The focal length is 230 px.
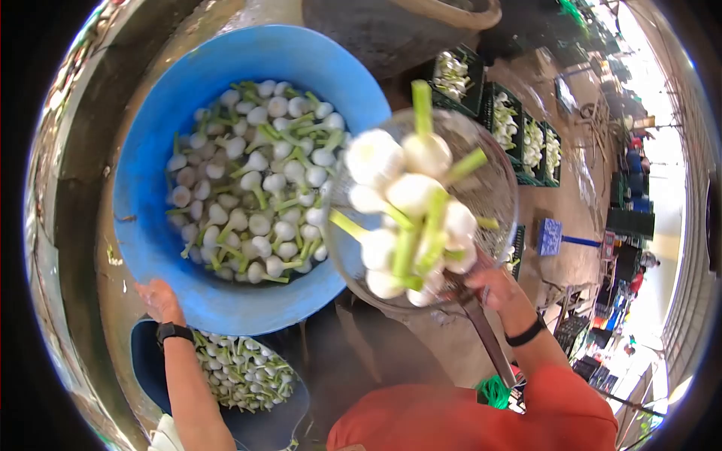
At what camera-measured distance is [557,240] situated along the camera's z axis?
5.644ft

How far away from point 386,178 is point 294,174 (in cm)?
39.7

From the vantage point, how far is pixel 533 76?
1616 mm

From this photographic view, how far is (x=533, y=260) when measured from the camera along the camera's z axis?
5.438 ft

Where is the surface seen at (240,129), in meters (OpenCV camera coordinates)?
(-0.339, -0.236, 0.479)

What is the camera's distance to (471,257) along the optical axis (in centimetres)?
29.8

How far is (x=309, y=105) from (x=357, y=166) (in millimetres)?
443

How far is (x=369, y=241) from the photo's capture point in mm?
249

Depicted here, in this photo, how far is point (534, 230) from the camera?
1654mm

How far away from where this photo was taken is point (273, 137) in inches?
19.80

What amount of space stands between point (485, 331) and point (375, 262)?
241mm

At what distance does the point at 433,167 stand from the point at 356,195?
0.298 ft

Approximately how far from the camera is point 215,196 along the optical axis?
1.578ft

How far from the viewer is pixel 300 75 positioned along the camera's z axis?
0.476 m

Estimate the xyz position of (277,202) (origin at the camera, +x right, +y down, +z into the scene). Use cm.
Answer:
(-23.6, -4.9, 53.0)

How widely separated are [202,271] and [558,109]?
336.4cm

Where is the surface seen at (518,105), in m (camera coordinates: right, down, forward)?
(0.967, -0.785, 1.178)

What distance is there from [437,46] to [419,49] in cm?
5.8
